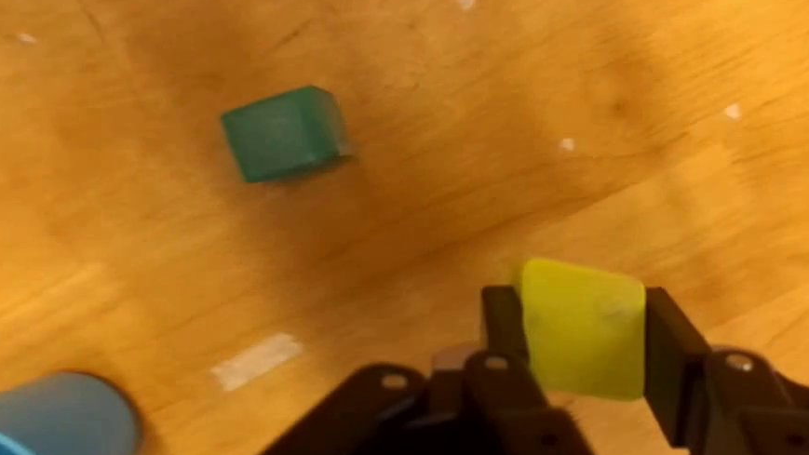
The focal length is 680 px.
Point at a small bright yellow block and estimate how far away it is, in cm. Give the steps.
Location: (581, 301)
Opposite edges: (580, 393), (581, 267)
Apparent span = sqrt((581 - 580)^2 + (393 - 267)^2) = 126 px
Real span ≈ 3.0 cm
Depth = focal length * real span / apparent span = 680 * 3.0 / 126 = 16.2 cm
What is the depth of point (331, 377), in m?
0.314
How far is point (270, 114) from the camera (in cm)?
24.5
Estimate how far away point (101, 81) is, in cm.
29.0
